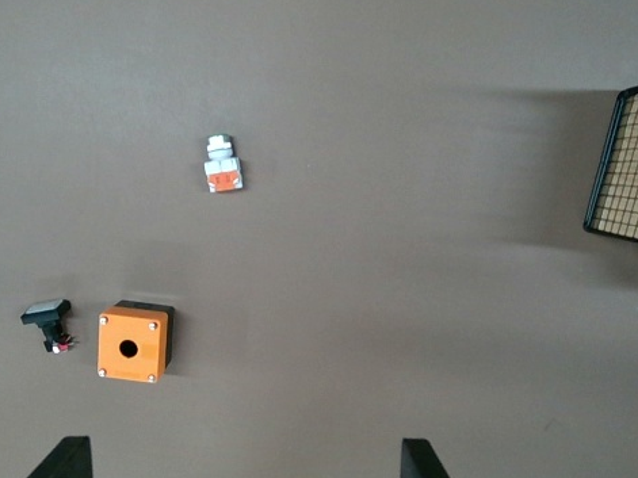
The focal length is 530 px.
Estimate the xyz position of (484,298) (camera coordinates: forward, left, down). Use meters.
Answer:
(0.643, -0.197, 0.072)

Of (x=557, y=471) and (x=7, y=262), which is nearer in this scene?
(x=7, y=262)

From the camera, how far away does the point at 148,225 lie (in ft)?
2.049

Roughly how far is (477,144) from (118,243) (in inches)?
17.28

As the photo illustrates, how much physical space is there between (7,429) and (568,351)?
28.78 inches

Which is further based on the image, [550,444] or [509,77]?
[550,444]

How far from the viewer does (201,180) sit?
61.8 centimetres

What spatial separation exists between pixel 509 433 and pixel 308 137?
0.447 meters

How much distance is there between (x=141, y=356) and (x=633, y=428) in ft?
2.000

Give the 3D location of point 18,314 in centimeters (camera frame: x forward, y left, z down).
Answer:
(63.8, 38.5, 9.7)

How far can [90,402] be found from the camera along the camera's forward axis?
0.655 meters

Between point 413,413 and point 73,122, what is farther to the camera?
point 413,413

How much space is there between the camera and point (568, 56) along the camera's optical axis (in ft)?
1.986

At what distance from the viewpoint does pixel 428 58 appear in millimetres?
604

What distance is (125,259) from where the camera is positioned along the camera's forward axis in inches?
24.80

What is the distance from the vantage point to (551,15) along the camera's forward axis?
1.967 feet

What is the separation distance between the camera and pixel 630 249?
0.637 meters

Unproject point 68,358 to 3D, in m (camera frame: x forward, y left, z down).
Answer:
(0.647, 0.324, 0.154)

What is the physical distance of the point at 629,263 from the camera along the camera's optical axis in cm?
63.8

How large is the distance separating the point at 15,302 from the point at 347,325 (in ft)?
1.383

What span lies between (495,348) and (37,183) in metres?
0.593
